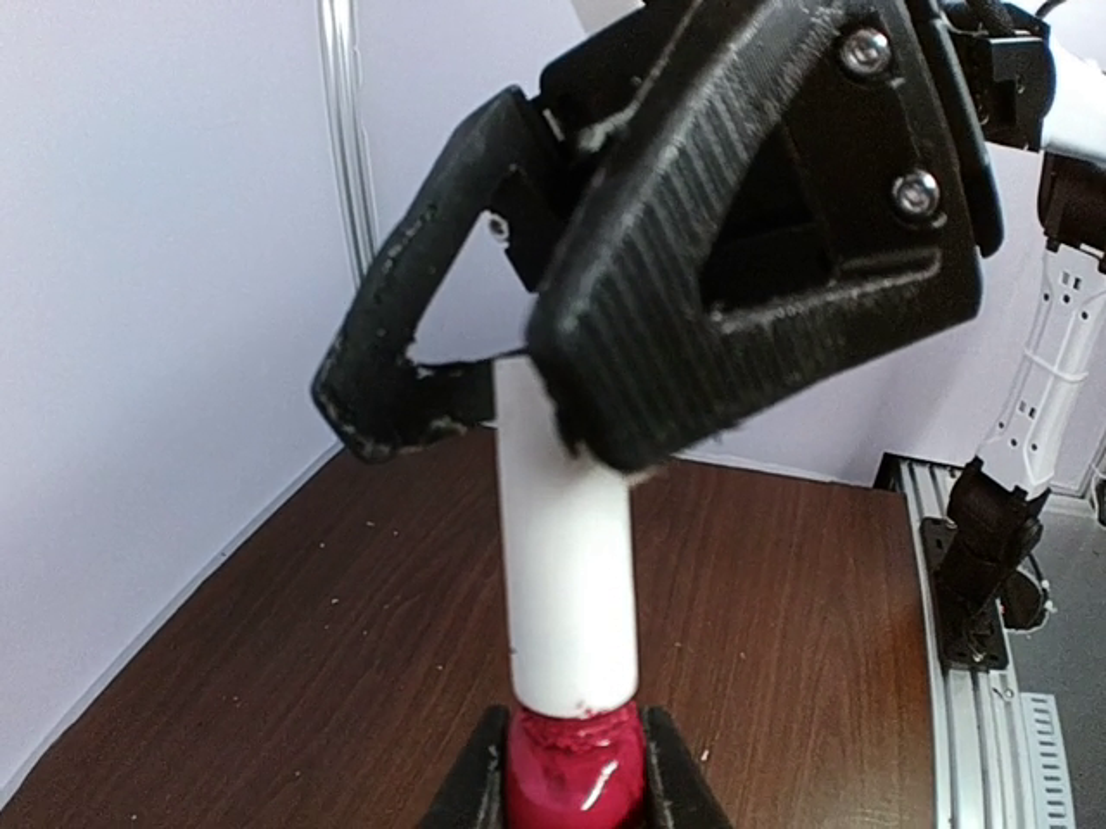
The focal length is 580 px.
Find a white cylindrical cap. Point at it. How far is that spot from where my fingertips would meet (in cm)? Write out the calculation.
Where the fingertips would meet: at (573, 733), depth ≈ 9.3 cm
White cylindrical cap: at (562, 501), depth ≈ 6.3 cm
Ahead = object depth - fingertip depth = 6.3 - 9.3 = -3.0 cm
Right of the fingertips ≈ -0.2 cm
Down from the fingertips ≈ -4.5 cm
Distance = sqrt(ahead^2 + right^2 + down^2) = sqrt((-3.0)^2 + (-0.2)^2 + (-4.5)^2) = 5.4 cm
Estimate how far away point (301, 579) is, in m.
0.54
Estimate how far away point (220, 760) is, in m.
0.36
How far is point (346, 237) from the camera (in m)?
0.72
